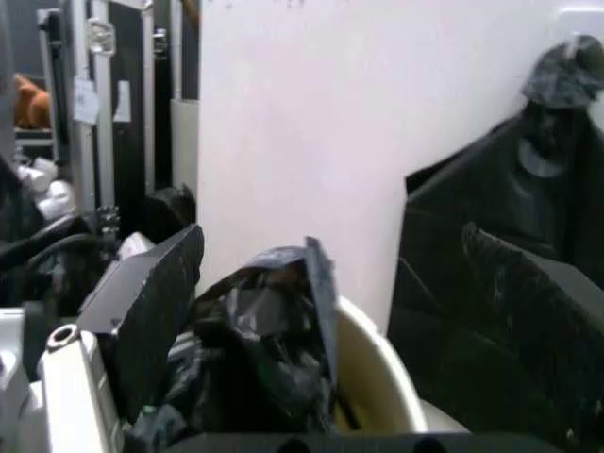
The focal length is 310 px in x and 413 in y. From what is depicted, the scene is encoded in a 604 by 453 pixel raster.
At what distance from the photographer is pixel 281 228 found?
2.272 ft

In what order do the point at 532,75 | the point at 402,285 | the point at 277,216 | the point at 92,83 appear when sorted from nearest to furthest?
the point at 532,75 → the point at 402,285 → the point at 277,216 → the point at 92,83

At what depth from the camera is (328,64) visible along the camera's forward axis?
22.62 inches

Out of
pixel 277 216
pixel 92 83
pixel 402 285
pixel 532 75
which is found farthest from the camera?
pixel 92 83

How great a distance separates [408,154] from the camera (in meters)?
0.501

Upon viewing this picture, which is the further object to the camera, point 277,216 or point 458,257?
point 277,216

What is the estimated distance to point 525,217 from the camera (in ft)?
1.277

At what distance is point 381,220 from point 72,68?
1.042m

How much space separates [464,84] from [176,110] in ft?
3.446

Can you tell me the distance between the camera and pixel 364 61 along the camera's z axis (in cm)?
53.0

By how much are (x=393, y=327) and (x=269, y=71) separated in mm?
466

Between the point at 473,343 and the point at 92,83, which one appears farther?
the point at 92,83

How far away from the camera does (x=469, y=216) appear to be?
1.396 feet

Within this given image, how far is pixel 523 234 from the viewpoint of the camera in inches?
15.42

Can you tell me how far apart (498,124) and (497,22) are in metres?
0.101

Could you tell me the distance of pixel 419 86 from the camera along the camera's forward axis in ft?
1.569

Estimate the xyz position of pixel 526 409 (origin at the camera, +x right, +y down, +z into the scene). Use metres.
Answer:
(0.301, 0.182, 0.403)

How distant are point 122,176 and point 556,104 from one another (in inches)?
49.51

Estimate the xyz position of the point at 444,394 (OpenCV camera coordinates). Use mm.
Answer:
(227, 196, 476)

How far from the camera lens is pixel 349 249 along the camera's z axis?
588mm

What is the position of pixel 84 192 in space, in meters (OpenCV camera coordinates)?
(-0.761, -0.092, 1.073)

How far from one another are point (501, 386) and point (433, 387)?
0.315 feet
